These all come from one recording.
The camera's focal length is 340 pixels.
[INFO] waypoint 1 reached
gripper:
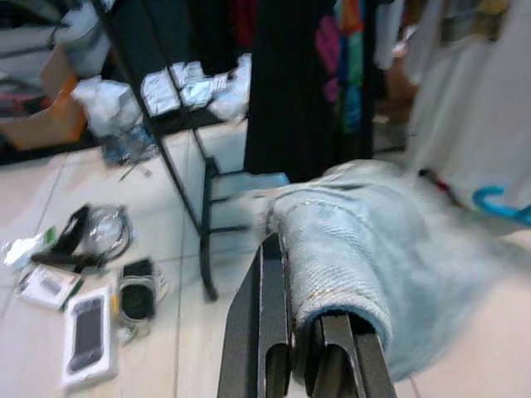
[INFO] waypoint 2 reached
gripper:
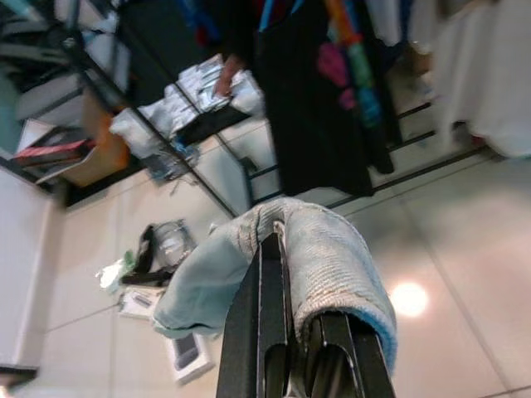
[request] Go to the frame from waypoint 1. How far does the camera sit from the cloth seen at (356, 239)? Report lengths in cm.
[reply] Maybe 9.4cm.
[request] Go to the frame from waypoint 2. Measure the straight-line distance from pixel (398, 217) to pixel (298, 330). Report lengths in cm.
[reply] Roughly 100.1cm in a straight line.
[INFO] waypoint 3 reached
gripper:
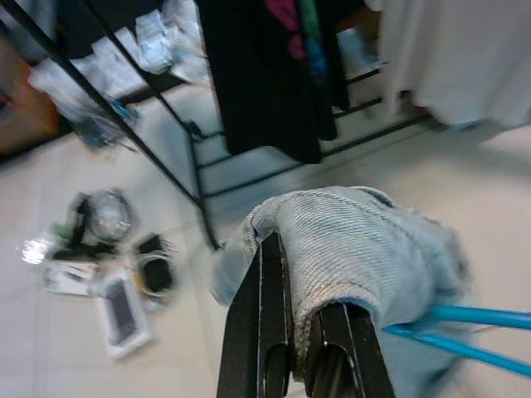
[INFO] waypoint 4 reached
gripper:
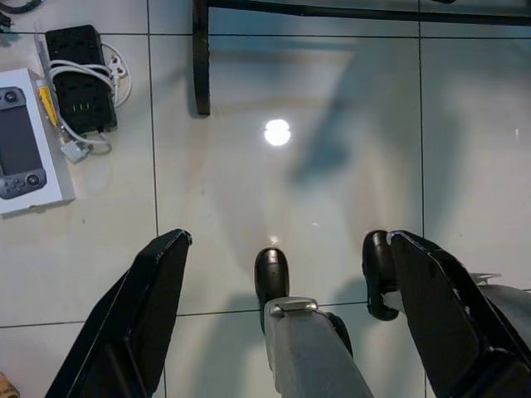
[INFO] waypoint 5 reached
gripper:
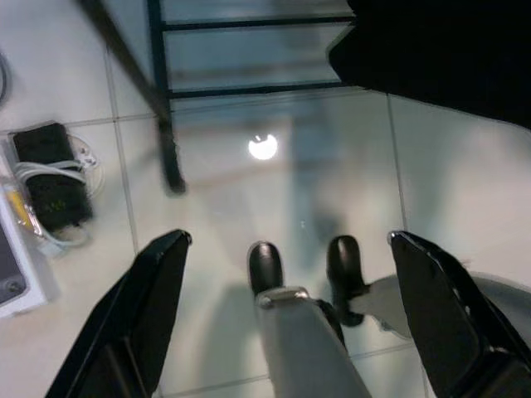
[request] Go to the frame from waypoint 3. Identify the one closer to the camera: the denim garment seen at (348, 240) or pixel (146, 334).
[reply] the denim garment seen at (348, 240)
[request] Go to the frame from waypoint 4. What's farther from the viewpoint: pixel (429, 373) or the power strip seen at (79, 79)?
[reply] The power strip seen at (79, 79), by depth.
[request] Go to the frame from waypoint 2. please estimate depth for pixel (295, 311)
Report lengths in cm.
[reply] Estimated at 6.9cm.
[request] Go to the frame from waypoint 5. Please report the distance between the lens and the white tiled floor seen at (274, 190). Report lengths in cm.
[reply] It's roughly 63.6cm from the lens.
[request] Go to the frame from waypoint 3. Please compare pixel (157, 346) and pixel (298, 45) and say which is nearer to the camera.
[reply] Looks like pixel (298, 45).
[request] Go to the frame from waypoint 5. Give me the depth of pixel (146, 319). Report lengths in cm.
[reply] Approximately 7.5cm.
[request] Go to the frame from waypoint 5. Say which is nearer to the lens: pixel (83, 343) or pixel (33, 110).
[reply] Pixel (83, 343) is in front.
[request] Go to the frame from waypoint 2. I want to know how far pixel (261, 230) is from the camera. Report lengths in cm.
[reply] 11.7cm from the camera.
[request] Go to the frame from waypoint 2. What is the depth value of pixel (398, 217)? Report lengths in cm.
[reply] It's roughly 99.5cm from the lens.
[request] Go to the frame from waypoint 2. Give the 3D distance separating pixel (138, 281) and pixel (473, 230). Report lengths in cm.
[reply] That's roughly 105.9cm.
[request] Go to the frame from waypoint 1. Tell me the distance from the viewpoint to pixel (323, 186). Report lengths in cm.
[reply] 13.1cm, roughly.
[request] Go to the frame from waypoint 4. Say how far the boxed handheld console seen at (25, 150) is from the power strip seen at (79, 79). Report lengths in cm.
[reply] Approximately 14.2cm.
